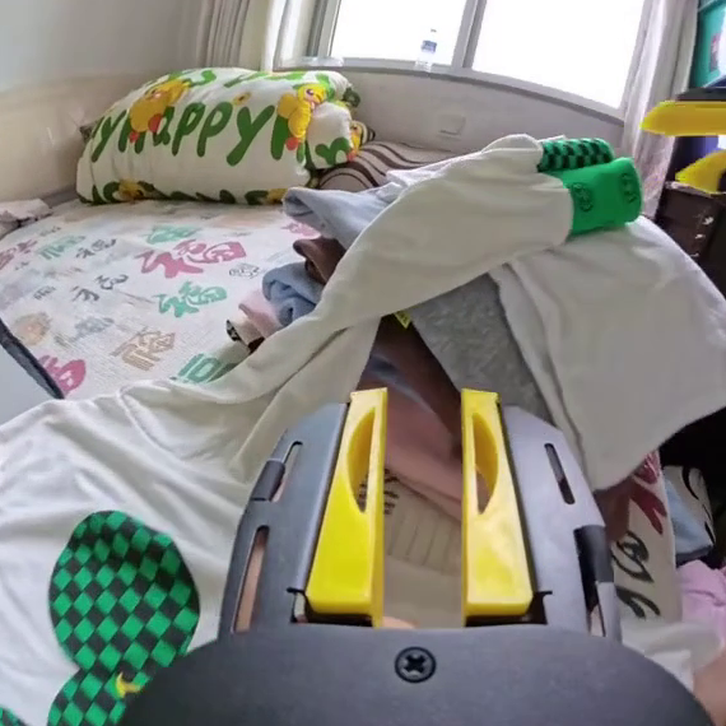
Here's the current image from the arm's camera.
Prompt: Of the spot at pixel column 363, row 112 and the spot at pixel column 204, row 254, is the latter farther from the camera?
Response: no

Prompt: What's the distance to the spot at pixel column 285, row 180 from the camera position? Answer in mm.
Response: around 948 millimeters

Prompt: Quick one: depth of the spot at pixel column 424, row 96? Answer in mm.
Response: around 1097 millimeters

Prompt: From the camera's viewpoint, is the spot at pixel column 550, row 385 closer in than the spot at pixel column 693, row 229?
Response: yes

Prompt: What's the camera's distance to the spot at pixel column 191, row 596? Answer in mm.
Response: around 173 millimeters

